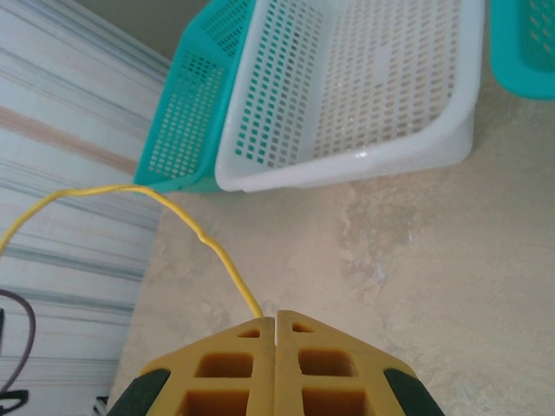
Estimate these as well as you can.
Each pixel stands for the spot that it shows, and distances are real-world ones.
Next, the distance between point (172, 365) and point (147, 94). about 83.0 cm
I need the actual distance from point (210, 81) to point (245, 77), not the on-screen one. about 30.6 cm
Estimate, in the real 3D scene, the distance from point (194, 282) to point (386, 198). about 34.3 cm
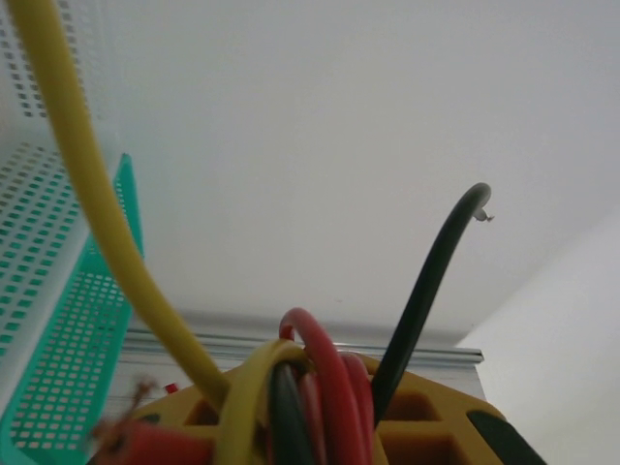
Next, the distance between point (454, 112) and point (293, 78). about 24.3 cm
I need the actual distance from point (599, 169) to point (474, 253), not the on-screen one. about 26.4 cm
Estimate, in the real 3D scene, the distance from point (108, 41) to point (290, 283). about 57.9 cm
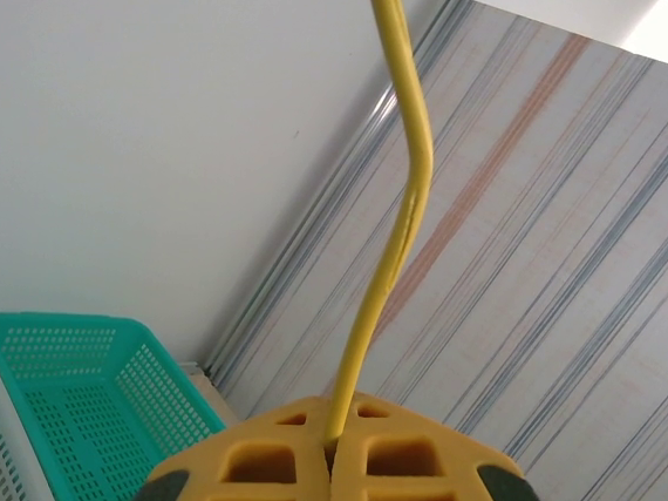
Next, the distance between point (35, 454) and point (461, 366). about 61.5 cm
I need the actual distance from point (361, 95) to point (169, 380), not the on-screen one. about 67.2 cm
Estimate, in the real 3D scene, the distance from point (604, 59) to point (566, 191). about 23.4 cm
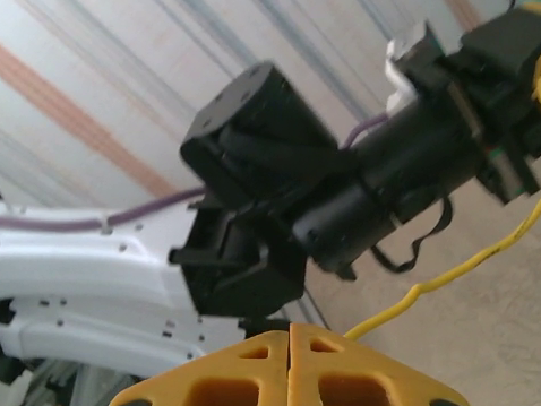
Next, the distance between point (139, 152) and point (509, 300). about 50.4 cm
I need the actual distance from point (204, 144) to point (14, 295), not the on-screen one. about 20.9 cm
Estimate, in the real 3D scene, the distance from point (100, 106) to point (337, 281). about 40.4 cm
